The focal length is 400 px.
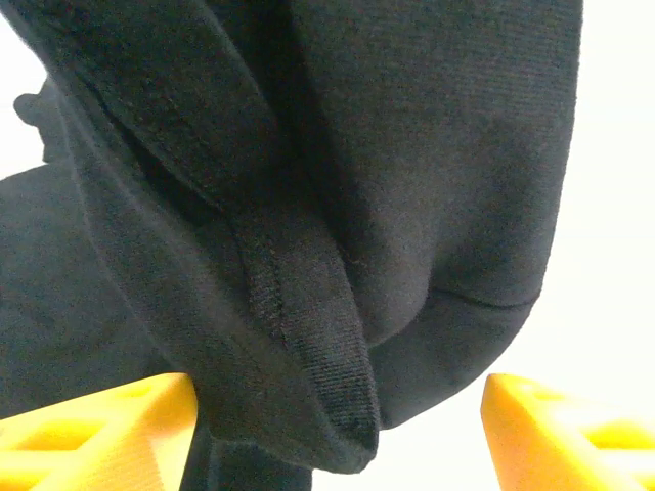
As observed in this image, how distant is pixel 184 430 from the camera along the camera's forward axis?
89 millimetres

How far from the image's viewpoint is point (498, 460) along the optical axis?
8.5cm

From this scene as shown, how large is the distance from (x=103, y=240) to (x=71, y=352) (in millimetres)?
186

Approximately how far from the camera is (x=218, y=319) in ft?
0.258

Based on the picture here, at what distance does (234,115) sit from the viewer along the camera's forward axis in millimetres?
66

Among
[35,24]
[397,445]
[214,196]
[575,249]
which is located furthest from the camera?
[575,249]

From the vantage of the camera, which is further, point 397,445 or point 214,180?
point 397,445

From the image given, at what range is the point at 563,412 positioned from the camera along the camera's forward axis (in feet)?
0.231

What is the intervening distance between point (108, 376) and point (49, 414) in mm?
170

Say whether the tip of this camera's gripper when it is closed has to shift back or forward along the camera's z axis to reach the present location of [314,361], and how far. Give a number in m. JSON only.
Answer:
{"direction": "back", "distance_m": 0.019}

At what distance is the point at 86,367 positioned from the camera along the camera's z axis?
0.729ft

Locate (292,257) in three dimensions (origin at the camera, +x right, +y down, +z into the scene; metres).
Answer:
(-0.008, 0.002, 0.077)

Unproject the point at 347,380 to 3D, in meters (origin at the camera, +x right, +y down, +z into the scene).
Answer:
(0.003, 0.025, 0.075)

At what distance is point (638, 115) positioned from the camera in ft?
0.874

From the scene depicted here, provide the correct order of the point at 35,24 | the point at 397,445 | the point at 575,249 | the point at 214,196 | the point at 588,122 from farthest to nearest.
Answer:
the point at 588,122 → the point at 575,249 → the point at 397,445 → the point at 214,196 → the point at 35,24

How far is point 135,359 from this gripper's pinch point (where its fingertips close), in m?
0.171

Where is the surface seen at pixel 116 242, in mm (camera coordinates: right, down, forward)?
(-45, -1, 82)

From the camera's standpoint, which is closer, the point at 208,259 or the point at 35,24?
the point at 35,24

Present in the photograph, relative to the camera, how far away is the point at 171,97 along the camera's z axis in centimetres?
6.1

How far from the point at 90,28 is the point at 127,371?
20.8 centimetres

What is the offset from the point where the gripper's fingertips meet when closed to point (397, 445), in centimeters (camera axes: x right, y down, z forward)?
(3.4, 7.3, 12.3)

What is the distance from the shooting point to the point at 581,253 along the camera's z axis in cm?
24.0

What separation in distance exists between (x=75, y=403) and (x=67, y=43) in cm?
6.2

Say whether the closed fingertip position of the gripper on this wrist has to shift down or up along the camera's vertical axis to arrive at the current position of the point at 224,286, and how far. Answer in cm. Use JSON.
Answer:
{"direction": "up", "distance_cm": 2.7}

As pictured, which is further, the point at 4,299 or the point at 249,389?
the point at 4,299

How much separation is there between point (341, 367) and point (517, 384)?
38 millimetres

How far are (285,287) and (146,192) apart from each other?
0.097 feet
